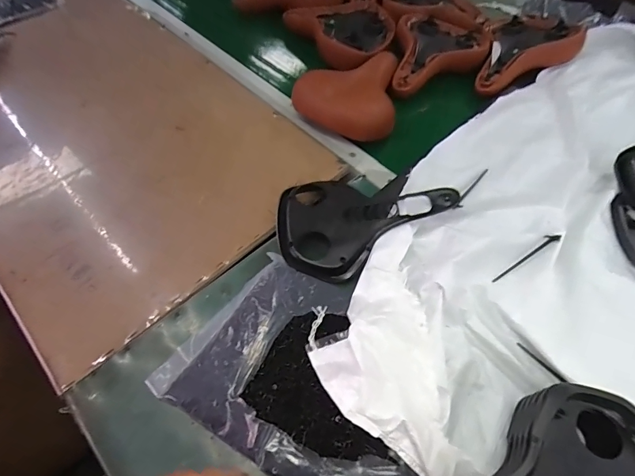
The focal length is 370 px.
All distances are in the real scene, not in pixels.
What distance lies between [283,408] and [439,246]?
276 millimetres

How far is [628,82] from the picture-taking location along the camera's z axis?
0.701 m

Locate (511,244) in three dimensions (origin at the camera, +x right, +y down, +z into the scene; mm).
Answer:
(254, 8, 487)

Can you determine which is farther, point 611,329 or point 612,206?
point 612,206

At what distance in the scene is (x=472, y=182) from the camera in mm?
581

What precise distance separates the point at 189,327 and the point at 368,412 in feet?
0.811

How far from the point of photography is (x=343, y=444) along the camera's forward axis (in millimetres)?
387

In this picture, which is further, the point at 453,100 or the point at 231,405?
the point at 453,100

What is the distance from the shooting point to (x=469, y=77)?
2.493ft

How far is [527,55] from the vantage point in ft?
2.400

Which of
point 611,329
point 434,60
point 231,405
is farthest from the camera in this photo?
point 434,60

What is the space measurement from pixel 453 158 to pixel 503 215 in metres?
0.151

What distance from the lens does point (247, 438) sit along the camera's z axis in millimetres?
372

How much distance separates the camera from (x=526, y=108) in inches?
26.63

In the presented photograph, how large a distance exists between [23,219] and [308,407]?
576 millimetres

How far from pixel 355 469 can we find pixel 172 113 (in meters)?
0.637

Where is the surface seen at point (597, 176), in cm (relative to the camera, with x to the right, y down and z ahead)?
(43.4, -9.6, 57.7)

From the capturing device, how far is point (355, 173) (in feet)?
2.031

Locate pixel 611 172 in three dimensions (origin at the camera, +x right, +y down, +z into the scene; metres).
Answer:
(0.457, -0.101, 0.580)

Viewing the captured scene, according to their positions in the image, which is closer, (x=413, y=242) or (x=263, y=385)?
(x=263, y=385)

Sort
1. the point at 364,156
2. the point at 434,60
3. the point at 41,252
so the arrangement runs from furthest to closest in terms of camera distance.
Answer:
the point at 434,60 → the point at 364,156 → the point at 41,252

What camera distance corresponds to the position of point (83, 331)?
20.13 inches

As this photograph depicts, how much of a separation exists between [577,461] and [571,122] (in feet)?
1.724
